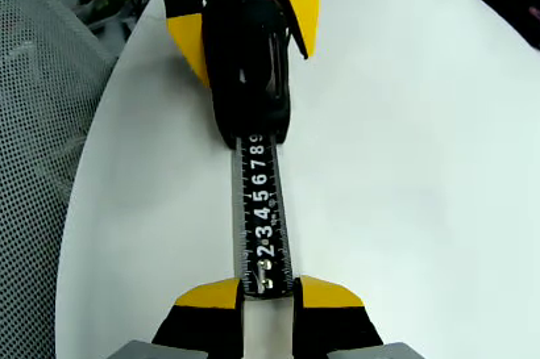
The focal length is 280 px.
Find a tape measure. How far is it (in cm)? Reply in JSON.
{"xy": [264, 241], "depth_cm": 12.9}
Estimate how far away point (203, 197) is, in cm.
15.2
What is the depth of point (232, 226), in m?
0.141
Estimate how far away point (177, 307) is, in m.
0.075
